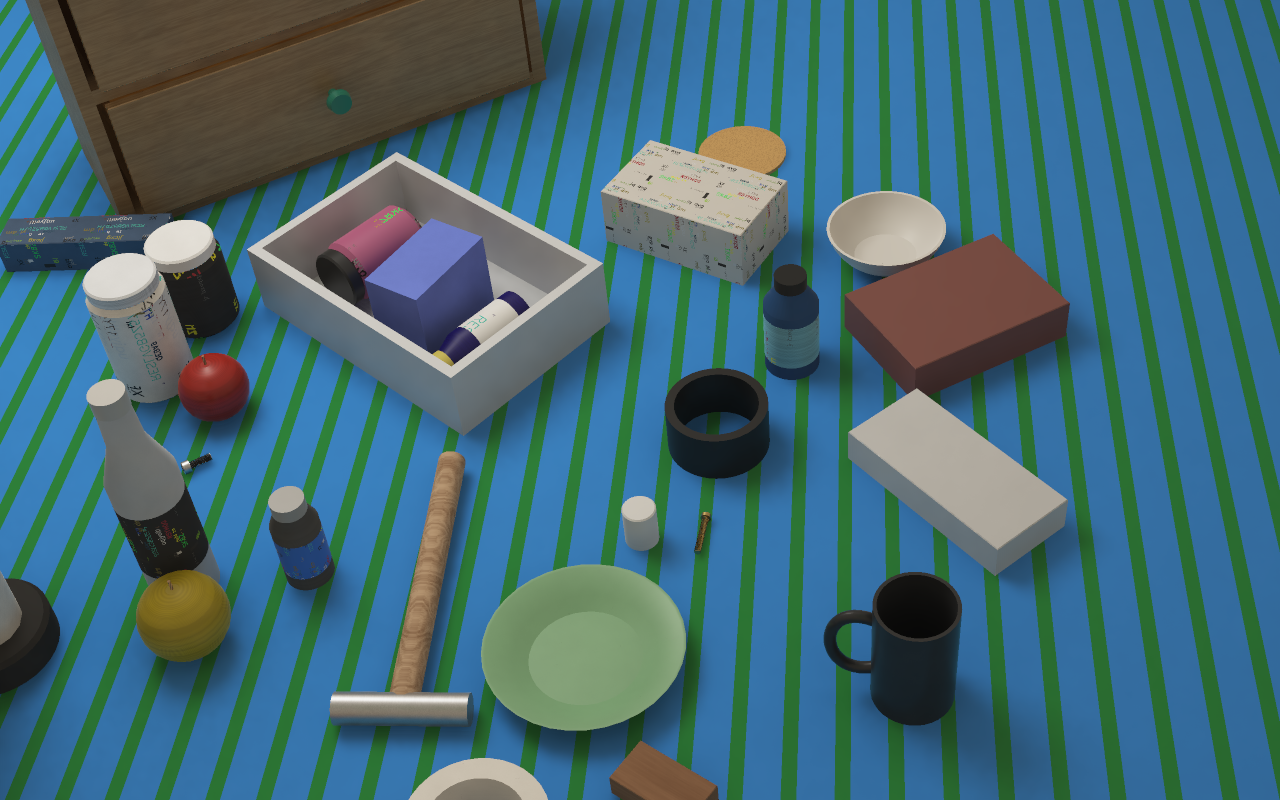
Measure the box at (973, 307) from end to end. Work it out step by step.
True size ≈ 18.0 cm
Edge pixels: (868, 352), (1042, 278)
Size in pixels = sqrt((1042 - 868)^2 + (352 - 278)^2) = 189 px
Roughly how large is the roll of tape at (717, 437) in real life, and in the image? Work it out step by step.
True size ≈ 10.4 cm
Edge pixels: (715, 368), (719, 478)
Size in pixels = sqrt((719 - 715)^2 + (478 - 368)^2) = 110 px
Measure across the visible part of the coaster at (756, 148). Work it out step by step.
True size ≈ 8.9 cm
Edge pixels: (710, 135), (784, 157)
Size in pixels = sqrt((784 - 710)^2 + (157 - 135)^2) = 77 px
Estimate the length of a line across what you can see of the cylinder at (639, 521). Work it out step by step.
True size ≈ 4.8 cm
Edge pixels: (637, 496), (643, 550)
Size in pixels = sqrt((643 - 637)^2 + (550 - 496)^2) = 54 px
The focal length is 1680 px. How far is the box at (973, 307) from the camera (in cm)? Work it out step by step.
Depth = focal length * true size / size in pixels = 1680 * 18.0 / 189 = 160.0 cm
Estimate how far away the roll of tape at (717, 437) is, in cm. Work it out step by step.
Depth = focal length * true size / size in pixels = 1680 * 10.4 / 110 = 158.8 cm
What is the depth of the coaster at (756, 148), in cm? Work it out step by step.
Depth = focal length * true size / size in pixels = 1680 * 8.9 / 77 = 194.2 cm
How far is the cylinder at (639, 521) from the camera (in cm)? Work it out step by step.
Depth = focal length * true size / size in pixels = 1680 * 4.8 / 54 = 149.3 cm
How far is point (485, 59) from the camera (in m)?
1.900
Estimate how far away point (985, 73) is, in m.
1.910
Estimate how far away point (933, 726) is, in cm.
129.6
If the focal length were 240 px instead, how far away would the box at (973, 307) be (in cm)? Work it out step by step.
Depth = focal length * true size / size in pixels = 240 * 18.0 / 189 = 22.9 cm
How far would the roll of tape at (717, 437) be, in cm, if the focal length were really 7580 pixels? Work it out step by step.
Depth = focal length * true size / size in pixels = 7580 * 10.4 / 110 = 716.7 cm
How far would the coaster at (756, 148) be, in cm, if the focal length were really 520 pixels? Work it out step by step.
Depth = focal length * true size / size in pixels = 520 * 8.9 / 77 = 60.1 cm
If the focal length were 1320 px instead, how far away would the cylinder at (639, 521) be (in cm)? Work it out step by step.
Depth = focal length * true size / size in pixels = 1320 * 4.8 / 54 = 117.3 cm
